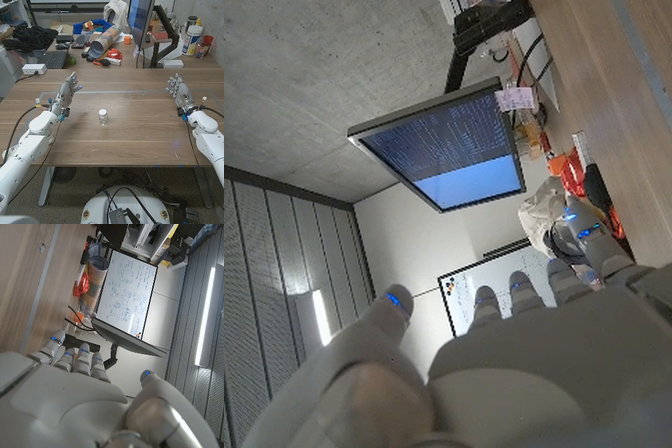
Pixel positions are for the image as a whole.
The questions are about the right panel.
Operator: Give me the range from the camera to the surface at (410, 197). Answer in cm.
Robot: Roughly 253.0 cm from the viewpoint.
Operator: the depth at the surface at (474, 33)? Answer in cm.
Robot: That's 68.9 cm.
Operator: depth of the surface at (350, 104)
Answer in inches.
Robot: 61.7 in.
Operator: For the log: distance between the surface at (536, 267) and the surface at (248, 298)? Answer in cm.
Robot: It comes to 158.0 cm.
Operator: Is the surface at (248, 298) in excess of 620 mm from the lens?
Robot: Yes
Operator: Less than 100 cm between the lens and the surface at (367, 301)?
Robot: No
